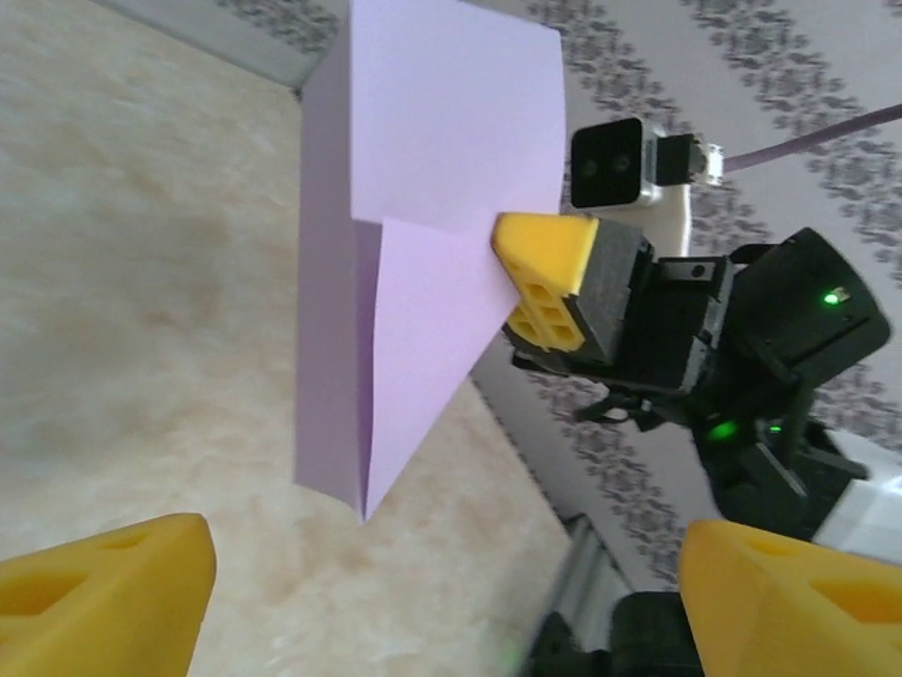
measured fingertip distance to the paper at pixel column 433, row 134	149mm
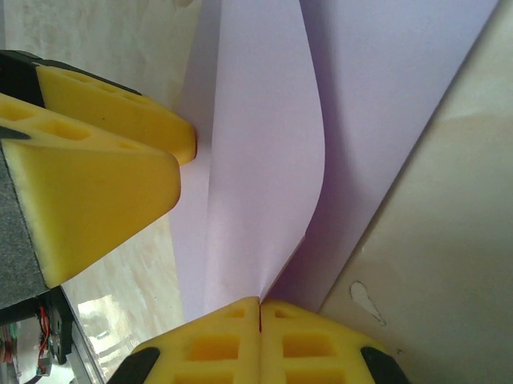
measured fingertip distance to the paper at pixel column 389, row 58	76mm
